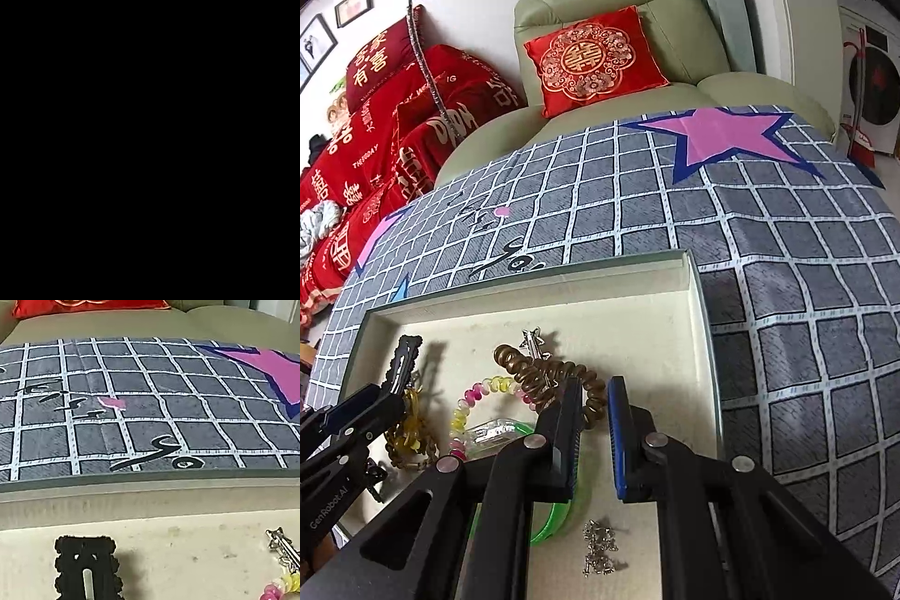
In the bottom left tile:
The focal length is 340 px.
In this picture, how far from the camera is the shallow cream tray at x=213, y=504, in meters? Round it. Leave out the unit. 0.19
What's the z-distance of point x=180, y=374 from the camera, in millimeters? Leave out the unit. 347
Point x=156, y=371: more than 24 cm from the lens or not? yes
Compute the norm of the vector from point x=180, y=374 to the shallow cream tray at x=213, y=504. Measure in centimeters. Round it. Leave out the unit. 19
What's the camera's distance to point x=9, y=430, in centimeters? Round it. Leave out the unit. 24
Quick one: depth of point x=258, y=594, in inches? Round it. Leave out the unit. 6
